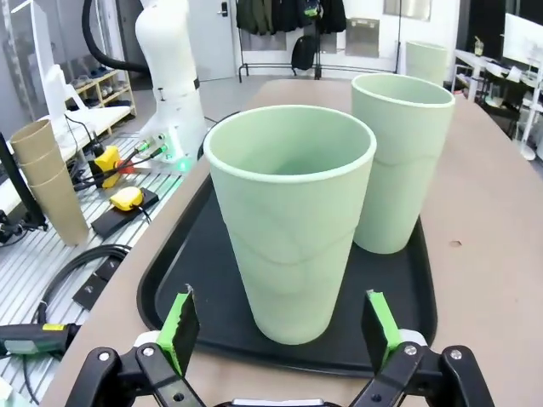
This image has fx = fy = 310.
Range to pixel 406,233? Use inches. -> Around 11.0 in.
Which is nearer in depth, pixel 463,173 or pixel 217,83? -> The nearer one is pixel 463,173.
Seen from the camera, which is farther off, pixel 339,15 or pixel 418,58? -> I think pixel 339,15.
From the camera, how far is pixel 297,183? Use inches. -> 4.7 in or so.
